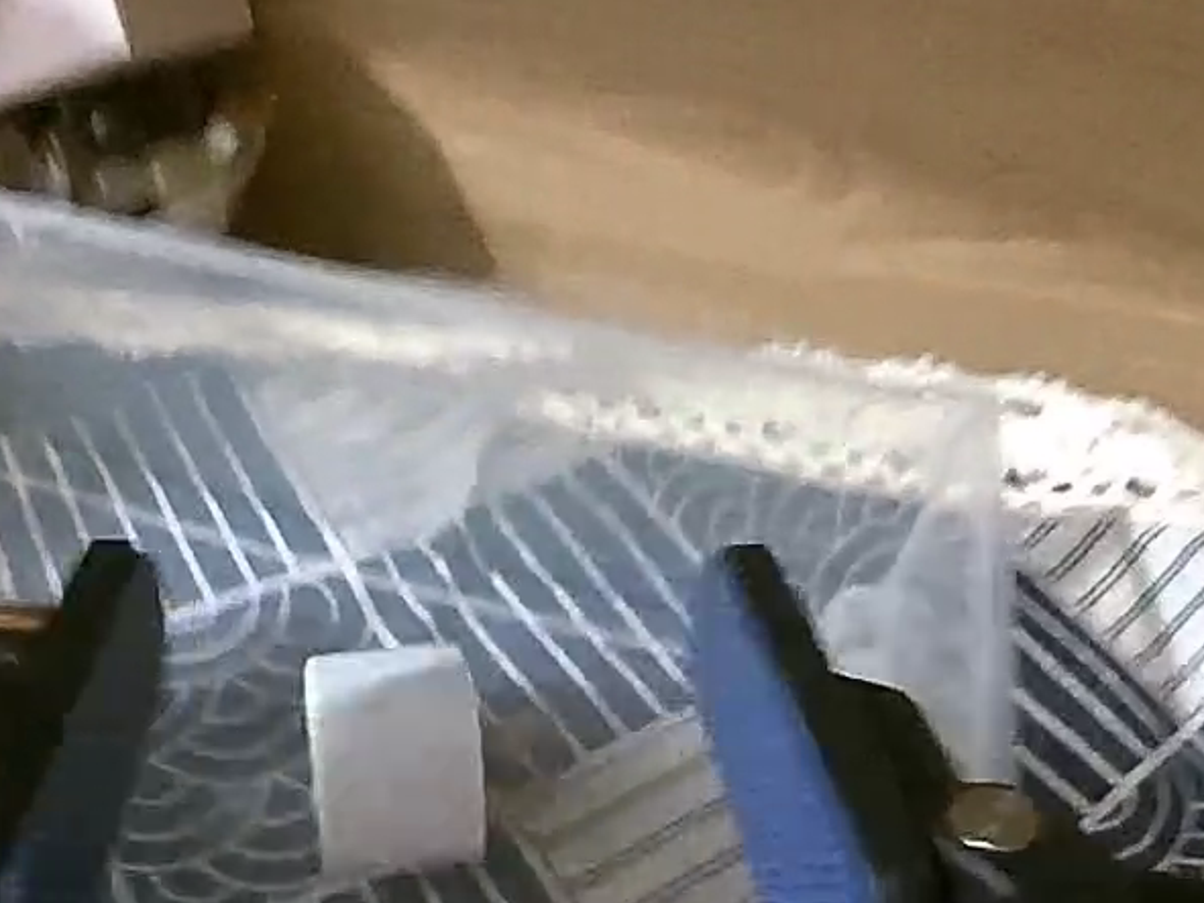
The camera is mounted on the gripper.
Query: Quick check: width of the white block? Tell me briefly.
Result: The white block: about 30 mm.
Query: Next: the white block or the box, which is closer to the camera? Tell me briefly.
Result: The white block is closest.
